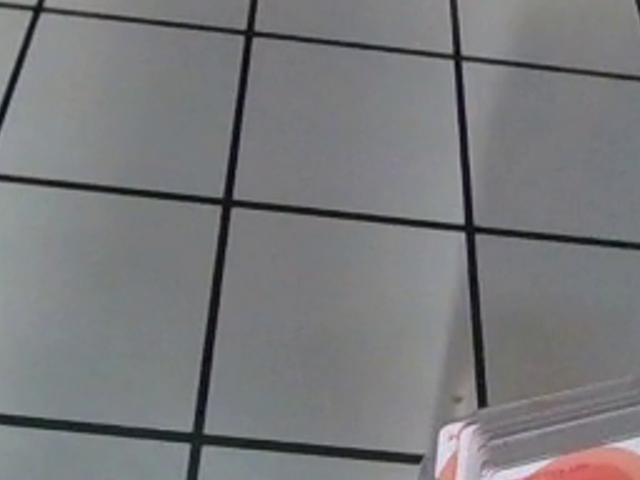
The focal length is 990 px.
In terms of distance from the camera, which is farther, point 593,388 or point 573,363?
point 573,363

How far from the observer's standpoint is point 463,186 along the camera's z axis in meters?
0.42

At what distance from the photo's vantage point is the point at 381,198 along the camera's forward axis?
1.350ft

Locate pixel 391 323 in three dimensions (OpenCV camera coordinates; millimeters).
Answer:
(27, 31, 378)

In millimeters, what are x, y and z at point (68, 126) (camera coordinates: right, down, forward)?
(-106, -48, 414)

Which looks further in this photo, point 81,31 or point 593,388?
point 81,31

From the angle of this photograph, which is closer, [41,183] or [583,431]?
[583,431]

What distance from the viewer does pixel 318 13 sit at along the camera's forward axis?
18.60 inches

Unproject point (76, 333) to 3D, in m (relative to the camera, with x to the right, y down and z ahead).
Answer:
(-0.087, 0.033, 0.360)

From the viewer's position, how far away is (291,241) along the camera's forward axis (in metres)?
0.39

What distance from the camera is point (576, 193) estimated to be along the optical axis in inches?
16.78

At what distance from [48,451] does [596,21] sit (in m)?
0.33

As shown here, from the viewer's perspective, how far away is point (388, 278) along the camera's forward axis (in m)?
0.39

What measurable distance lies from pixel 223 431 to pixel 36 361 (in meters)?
0.07

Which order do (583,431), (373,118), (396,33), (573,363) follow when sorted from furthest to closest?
1. (396,33)
2. (373,118)
3. (573,363)
4. (583,431)

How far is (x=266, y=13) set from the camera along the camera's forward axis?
0.47 m

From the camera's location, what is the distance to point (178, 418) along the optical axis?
34.7 centimetres

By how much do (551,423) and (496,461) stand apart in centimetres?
2.0

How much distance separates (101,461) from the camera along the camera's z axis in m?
0.34

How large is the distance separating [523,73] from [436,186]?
87mm

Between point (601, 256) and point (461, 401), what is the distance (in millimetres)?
93

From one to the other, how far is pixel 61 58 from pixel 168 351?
0.15 m

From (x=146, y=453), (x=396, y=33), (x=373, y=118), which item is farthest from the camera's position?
(x=396, y=33)
